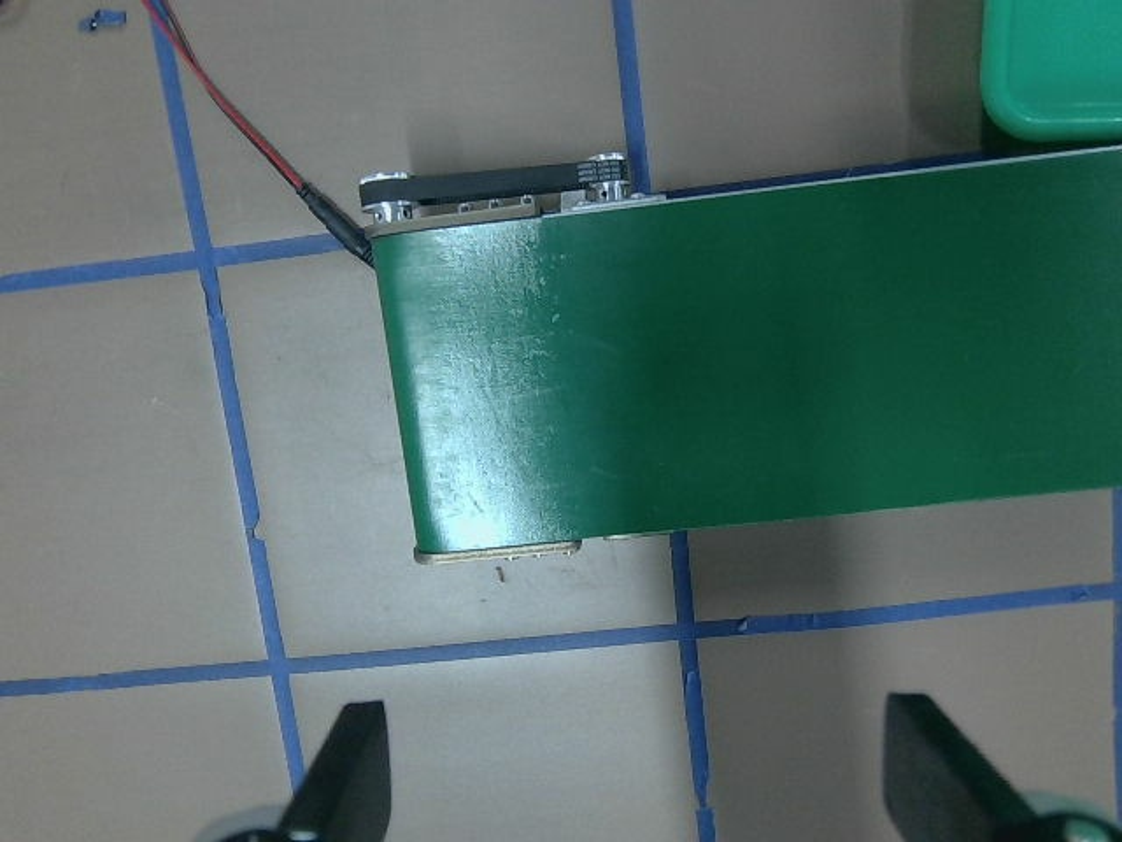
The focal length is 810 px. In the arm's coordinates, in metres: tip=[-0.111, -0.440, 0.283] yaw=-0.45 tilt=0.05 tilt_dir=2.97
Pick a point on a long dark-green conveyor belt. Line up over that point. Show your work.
Long dark-green conveyor belt: at (886, 341)
Where the gripper would land: (616, 489)
Offset right in the picture: about 0.120 m
Offset up in the picture: about 0.066 m
Picture right, in the arm's axes = (cos(yaw), sin(yaw)) = (cos(-0.45), sin(-0.45)) = (0.900, -0.435)
Picture up, in the arm's axes = (-sin(yaw), cos(yaw)) = (0.435, 0.900)
Move = offset right * picture right + offset up * picture up = 0.120 * (0.900, -0.435) + 0.066 * (0.435, 0.900) = (0.137, 0.007) m
Goal = tip + move = (-0.111, -0.440) + (0.137, 0.007) = (0.026, -0.433) m
Length of the move = sqrt(0.137^2 + 0.007^2) = 0.137 m
Already lined up (within 0.02 m)? 0.137 >= 0.02, so no
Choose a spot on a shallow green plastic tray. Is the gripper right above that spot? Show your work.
Shallow green plastic tray: at (1049, 51)
Where the gripper would land: (616, 489)
Offset right in the picture: about 0.217 m
Offset up in the picture: about 0.205 m
Picture right, in the arm's axes = (cos(yaw), sin(yaw)) = (cos(-0.45), sin(-0.45)) = (0.900, -0.435)
Picture up, in the arm's axes = (-sin(yaw), cos(yaw)) = (0.435, 0.900)
Move = offset right * picture right + offset up * picture up = 0.217 * (0.900, -0.435) + 0.205 * (0.435, 0.900) = (0.284, 0.090) m
Goal = tip + move = (-0.111, -0.440) + (0.284, 0.090) = (0.173, -0.350) m
Length of the move = sqrt(0.284^2 + 0.090^2) = 0.298 m
Lined up (within 0.02 m)? 0.298 >= 0.02, so no
